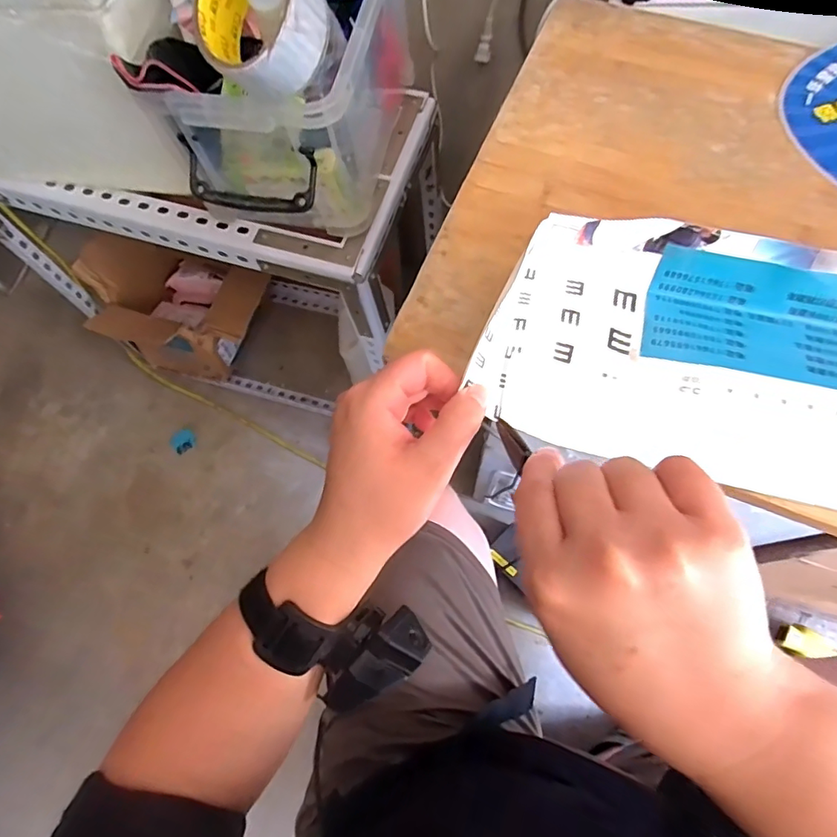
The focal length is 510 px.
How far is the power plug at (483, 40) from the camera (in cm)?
62.0
